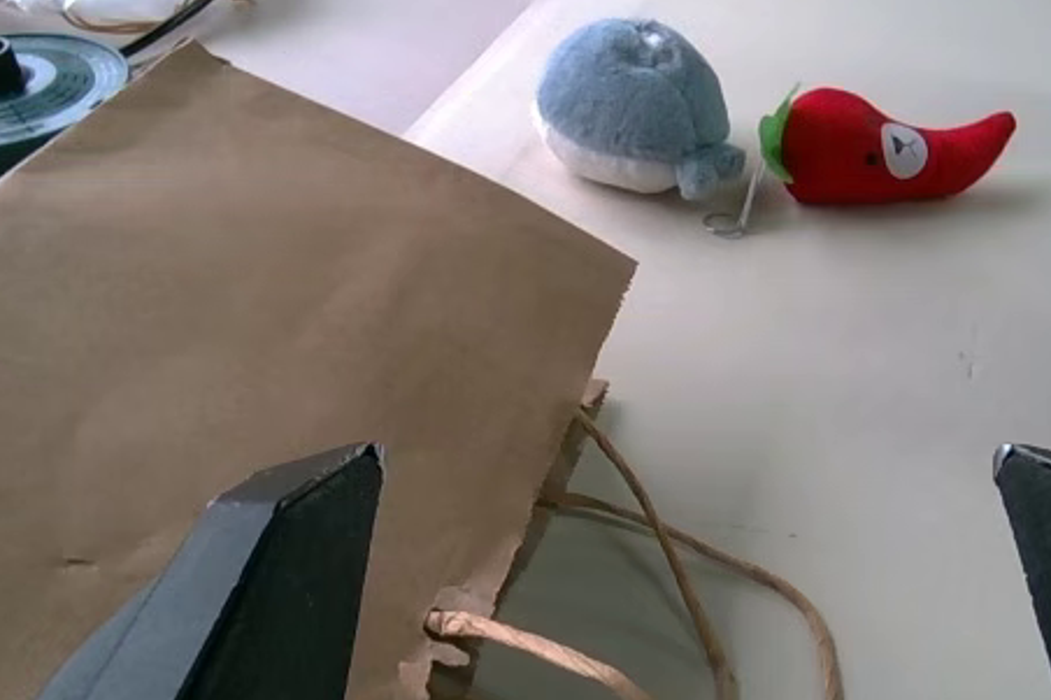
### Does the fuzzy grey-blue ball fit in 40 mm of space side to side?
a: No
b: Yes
a

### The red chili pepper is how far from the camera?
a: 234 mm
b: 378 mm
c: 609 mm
b

